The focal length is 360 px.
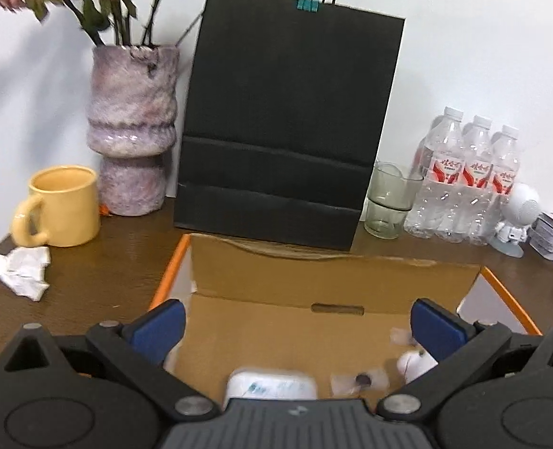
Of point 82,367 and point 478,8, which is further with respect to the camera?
point 478,8

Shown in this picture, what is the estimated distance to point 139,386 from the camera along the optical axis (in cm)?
6.6

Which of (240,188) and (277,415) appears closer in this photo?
(277,415)

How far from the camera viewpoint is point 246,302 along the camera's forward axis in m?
0.365

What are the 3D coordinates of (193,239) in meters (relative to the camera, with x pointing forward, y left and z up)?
(0.335, 0.080, -0.014)

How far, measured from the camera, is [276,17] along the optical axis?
384 millimetres

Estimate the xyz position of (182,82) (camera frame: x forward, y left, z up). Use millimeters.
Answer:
(492, 144, 211)

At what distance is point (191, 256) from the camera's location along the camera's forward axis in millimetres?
341

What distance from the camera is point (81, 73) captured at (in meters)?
0.496

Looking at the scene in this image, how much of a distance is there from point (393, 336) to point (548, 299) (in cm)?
32.8

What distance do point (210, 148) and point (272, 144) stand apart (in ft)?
0.264

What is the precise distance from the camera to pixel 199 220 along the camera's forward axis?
1.585 ft

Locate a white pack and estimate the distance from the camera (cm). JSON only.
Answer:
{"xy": [270, 386], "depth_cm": 22.3}

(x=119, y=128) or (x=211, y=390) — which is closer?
(x=211, y=390)

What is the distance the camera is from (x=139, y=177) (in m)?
0.472

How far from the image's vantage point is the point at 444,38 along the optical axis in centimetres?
47.5

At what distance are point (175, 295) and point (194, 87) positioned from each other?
264 mm

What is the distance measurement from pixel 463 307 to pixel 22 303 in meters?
0.494
